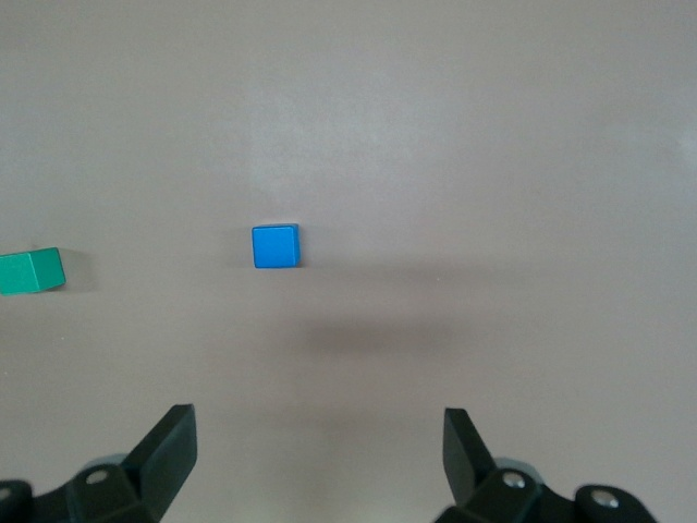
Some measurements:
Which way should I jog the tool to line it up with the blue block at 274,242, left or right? For alignment with the blue block at 274,242, the direction of travel is left.
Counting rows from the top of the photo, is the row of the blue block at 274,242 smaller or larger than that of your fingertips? The row number is smaller for the blue block at 274,242.
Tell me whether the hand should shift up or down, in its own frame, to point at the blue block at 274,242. To aim directly at the blue block at 274,242, the end effector must shift, in its own frame, up.
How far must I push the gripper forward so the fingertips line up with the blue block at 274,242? Along the gripper's pointing direction, the blue block at 274,242 lies ahead of the fingertips by 0.351 metres.
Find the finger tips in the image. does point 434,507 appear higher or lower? Point 434,507 is lower in the image.
